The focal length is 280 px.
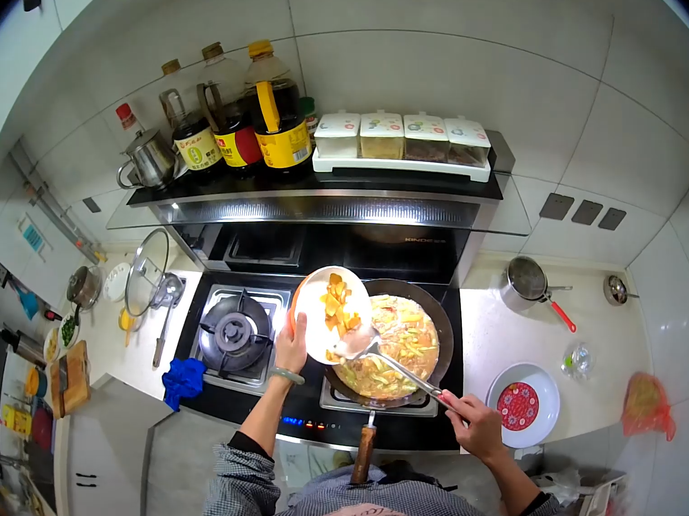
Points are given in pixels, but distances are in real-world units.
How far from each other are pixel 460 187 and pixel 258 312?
645 millimetres

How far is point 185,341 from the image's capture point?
2.564ft

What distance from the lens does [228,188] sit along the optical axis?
53.9 cm

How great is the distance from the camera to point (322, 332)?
21.74 inches

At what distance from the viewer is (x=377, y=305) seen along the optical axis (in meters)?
0.71

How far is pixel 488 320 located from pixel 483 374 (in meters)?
0.17

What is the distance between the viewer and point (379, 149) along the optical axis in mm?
425

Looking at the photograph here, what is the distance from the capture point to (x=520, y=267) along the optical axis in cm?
69.1

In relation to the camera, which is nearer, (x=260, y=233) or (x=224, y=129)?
(x=224, y=129)

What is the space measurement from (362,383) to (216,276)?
0.65 metres

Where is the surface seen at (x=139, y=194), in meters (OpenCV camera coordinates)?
(-0.504, -0.163, 0.537)

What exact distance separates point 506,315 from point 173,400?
3.467 ft

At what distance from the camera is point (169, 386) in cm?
67.7

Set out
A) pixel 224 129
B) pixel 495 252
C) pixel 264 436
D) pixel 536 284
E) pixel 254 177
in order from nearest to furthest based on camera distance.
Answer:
pixel 264 436 < pixel 224 129 < pixel 254 177 < pixel 536 284 < pixel 495 252

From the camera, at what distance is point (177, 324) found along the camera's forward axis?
2.692 ft

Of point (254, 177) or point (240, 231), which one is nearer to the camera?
point (254, 177)

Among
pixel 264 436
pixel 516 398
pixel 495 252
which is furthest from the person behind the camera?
pixel 495 252

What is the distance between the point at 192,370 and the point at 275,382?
44.5 cm

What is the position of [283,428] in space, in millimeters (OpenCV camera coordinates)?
(-167, 461, 640)

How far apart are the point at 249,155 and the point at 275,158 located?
6.9 cm

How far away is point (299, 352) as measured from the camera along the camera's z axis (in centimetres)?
46.3

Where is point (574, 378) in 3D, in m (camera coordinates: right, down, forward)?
(0.678, 0.342, 0.548)
